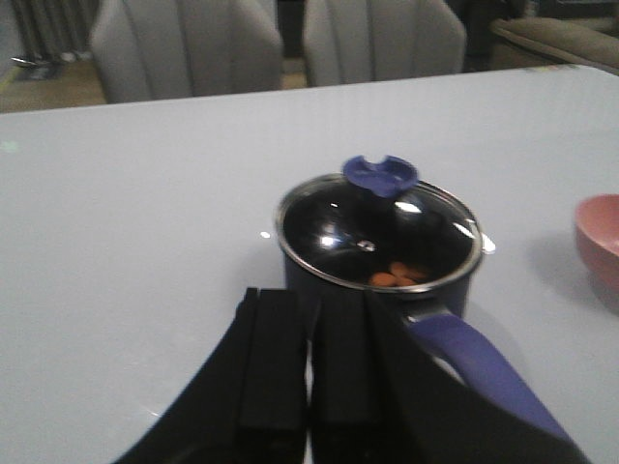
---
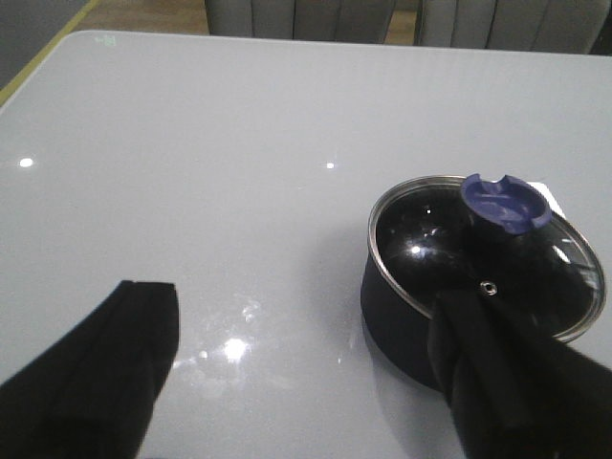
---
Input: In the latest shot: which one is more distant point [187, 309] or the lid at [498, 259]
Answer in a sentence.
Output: Of point [187, 309] and the lid at [498, 259], the more remote from the camera is point [187, 309].
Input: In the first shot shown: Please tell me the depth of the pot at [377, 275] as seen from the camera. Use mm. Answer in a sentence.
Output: The camera's distance to the pot at [377, 275] comes out to 340 millimetres.
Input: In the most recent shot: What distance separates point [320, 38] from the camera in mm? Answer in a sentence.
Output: Along the camera's viewing axis, point [320, 38] is 1292 millimetres out.
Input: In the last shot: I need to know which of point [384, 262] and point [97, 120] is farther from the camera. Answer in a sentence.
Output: Of point [384, 262] and point [97, 120], the more remote from the camera is point [97, 120].
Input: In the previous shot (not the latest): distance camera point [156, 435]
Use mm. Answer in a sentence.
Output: Measured from the camera, point [156, 435] is 66 millimetres away.
